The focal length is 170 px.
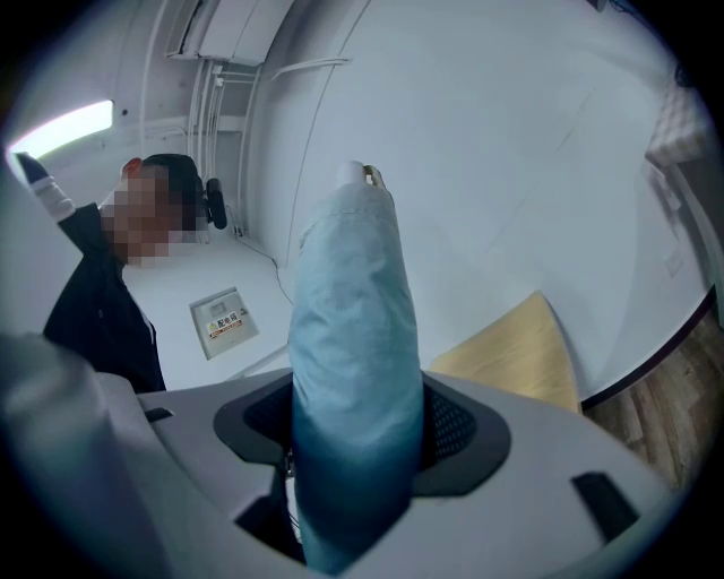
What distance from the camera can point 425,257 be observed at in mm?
719

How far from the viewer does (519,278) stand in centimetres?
49.4

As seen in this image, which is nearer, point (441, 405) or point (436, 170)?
point (441, 405)

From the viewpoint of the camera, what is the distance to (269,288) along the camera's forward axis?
158.1 centimetres

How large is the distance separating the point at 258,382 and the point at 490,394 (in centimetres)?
11.6

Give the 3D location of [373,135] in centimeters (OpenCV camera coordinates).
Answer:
(5.4, -70.6, 63.5)

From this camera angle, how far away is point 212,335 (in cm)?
111.6

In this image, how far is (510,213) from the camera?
17.51 inches

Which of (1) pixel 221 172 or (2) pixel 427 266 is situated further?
(1) pixel 221 172

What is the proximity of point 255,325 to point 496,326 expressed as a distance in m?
1.652

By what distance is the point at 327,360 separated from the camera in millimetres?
77

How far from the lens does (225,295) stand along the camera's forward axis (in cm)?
137.6

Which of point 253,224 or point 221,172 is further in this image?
point 253,224

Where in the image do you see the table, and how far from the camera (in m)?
(515, 352), 0.359 m

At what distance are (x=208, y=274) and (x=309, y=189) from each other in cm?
136.2

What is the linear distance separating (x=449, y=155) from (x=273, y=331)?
1.614 metres

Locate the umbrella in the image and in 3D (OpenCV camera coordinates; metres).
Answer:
[352,340], at (-0.005, 0.025, 0.079)

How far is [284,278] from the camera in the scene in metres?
1.631

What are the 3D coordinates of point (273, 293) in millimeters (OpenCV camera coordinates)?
(-873, 59, 1566)
